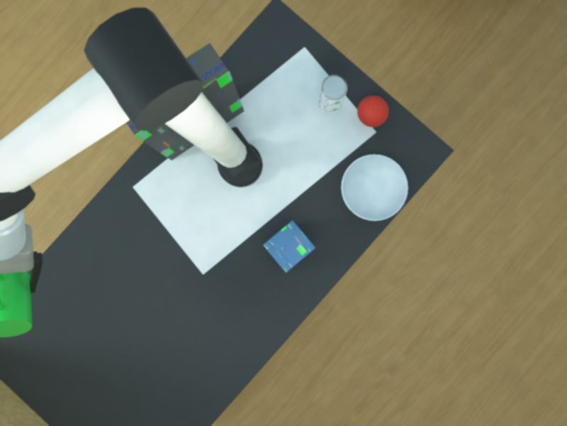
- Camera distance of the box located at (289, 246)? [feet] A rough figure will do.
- 3 feet
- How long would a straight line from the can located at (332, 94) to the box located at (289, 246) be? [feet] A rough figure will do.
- 1 foot
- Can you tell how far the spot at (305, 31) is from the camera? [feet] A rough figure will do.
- 4 feet
